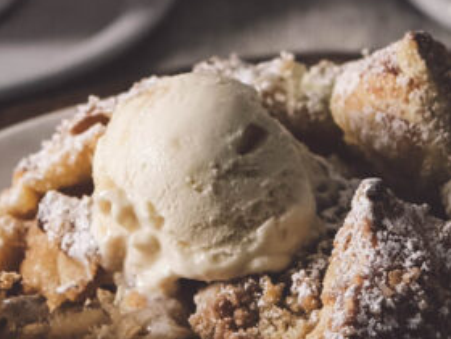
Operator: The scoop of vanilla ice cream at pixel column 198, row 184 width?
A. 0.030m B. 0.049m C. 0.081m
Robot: B
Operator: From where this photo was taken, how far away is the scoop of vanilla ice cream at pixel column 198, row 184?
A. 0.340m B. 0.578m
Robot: B
